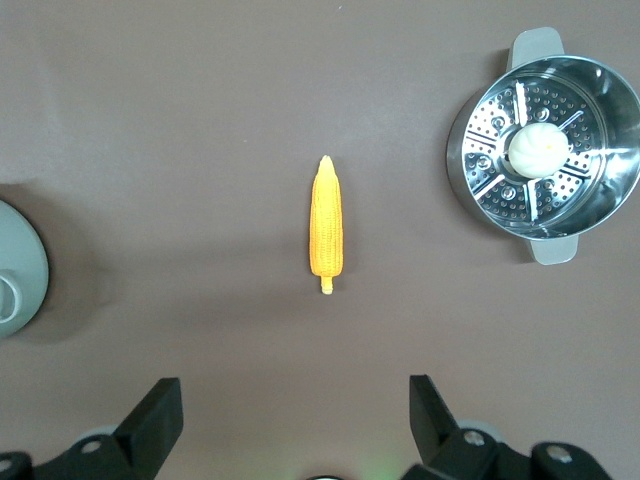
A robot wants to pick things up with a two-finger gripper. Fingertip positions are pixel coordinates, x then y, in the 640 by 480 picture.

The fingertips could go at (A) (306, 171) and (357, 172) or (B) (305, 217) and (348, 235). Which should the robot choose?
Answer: B

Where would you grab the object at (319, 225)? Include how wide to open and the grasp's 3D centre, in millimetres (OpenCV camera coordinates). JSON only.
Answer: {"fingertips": [[304, 226], [348, 226]], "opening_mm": 68, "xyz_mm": [6, -24, 595]}

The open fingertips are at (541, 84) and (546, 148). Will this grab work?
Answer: No

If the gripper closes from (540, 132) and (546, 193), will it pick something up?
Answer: No

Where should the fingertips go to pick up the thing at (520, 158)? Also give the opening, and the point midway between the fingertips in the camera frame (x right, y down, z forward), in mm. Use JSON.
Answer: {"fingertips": [[533, 119], [536, 182]], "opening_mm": 90, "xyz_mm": [308, -130, 557]}

